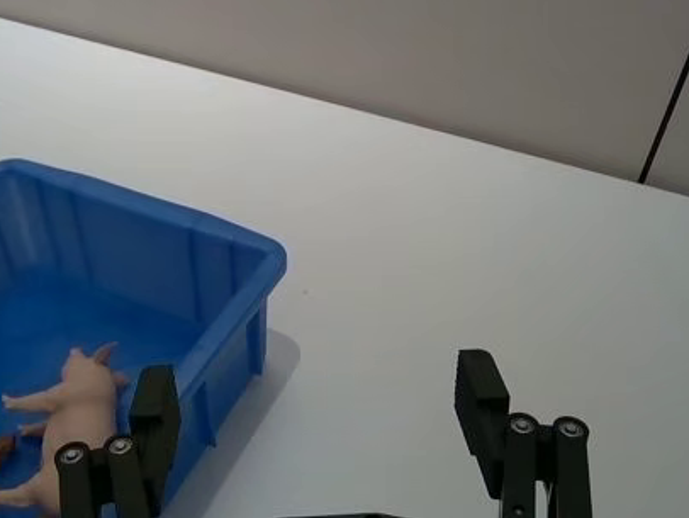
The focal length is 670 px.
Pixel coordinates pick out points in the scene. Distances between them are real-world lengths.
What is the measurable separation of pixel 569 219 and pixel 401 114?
16.9 cm

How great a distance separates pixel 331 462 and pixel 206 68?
1.359 feet

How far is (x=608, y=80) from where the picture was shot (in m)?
0.477

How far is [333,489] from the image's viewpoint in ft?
1.007

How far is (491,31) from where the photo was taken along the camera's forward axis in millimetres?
488

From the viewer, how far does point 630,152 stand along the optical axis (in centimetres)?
50.3

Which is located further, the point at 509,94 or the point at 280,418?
the point at 509,94

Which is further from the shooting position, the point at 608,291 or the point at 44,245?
the point at 608,291

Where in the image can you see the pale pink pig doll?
[65,437]

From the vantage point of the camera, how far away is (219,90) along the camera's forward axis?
569mm

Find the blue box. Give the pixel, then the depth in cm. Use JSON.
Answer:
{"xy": [29, 238], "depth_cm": 37.5}

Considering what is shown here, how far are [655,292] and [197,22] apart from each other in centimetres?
42.8

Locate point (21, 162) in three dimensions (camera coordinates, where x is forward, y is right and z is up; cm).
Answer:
(35.3, -17.8, 5.3)

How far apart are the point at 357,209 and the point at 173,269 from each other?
0.155 meters

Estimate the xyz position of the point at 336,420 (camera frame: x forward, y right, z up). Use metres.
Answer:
(0.334, -0.004, -0.078)

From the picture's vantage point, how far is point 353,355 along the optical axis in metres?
0.365

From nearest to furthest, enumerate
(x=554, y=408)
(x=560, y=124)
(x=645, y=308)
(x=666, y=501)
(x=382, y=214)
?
(x=666, y=501) < (x=554, y=408) < (x=645, y=308) < (x=382, y=214) < (x=560, y=124)

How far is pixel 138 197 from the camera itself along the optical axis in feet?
1.110

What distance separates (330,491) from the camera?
30.6 cm
